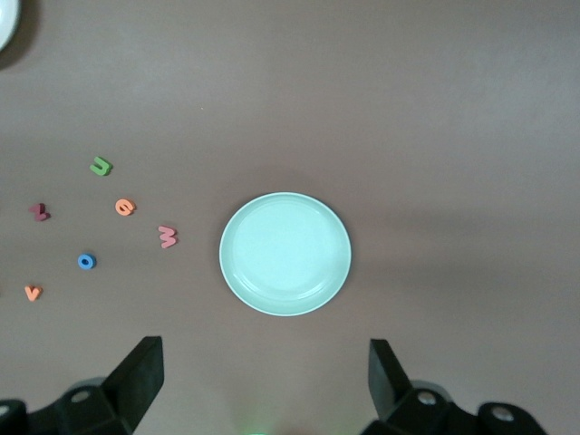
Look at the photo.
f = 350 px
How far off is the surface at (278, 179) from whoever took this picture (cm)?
52.8
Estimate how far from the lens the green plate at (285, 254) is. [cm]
55.3
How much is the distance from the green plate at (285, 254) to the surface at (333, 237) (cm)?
8.0
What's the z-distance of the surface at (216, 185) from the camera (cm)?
53.3
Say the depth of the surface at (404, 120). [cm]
50.0
